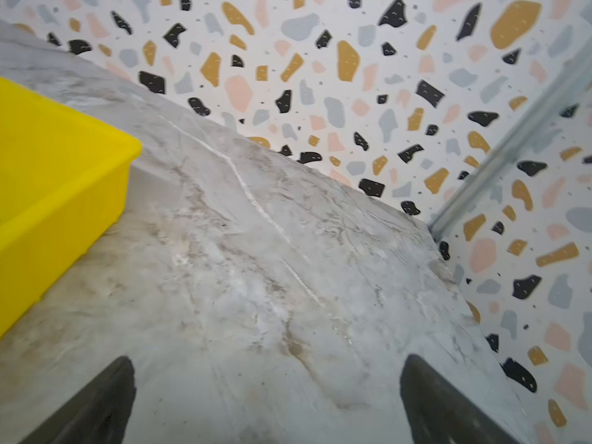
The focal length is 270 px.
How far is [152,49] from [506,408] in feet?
2.34

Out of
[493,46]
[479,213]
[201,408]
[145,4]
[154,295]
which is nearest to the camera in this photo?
[201,408]

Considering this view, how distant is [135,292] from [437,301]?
15.00 inches

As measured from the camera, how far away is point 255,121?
54.8 centimetres

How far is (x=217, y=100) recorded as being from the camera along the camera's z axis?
1.733ft

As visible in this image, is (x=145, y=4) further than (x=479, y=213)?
No

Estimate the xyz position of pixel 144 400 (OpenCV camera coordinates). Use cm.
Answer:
(-9.6, 10.5, 16.6)

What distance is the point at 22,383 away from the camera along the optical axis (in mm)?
143

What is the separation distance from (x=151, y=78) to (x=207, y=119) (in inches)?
5.64

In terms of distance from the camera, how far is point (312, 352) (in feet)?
0.82

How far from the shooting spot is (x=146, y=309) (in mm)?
205

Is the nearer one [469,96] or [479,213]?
[469,96]

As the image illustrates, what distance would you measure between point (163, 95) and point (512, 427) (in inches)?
27.01

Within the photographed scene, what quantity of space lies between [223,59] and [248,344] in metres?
0.47

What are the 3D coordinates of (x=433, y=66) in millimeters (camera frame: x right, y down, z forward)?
(235, -253, 493)

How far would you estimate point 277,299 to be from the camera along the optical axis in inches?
10.76

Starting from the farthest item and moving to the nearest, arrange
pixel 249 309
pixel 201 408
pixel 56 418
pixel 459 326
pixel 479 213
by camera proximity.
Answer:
pixel 479 213
pixel 459 326
pixel 249 309
pixel 201 408
pixel 56 418

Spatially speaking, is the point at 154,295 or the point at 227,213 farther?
the point at 227,213

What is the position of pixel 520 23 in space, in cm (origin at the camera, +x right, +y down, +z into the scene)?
(34.9, -29.3, 45.8)

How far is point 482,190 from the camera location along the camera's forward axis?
57.8 centimetres

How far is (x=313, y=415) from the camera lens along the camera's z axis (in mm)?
212

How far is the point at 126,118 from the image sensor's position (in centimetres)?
38.3

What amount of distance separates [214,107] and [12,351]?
483 mm
